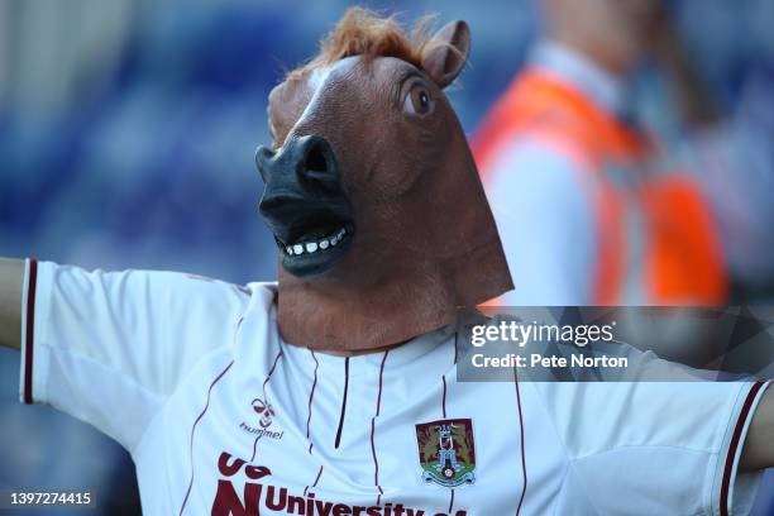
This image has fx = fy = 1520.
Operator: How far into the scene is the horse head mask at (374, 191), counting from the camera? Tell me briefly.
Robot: The horse head mask at (374, 191) sits about 1.7 meters away.
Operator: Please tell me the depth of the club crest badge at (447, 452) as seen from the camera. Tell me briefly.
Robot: Estimated at 1.7 meters.
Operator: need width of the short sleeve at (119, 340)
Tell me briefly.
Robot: Approximately 0.2 meters.
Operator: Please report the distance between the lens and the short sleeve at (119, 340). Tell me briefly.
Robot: About 1.8 meters from the camera.
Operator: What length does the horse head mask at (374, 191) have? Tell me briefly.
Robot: Roughly 0.4 meters.
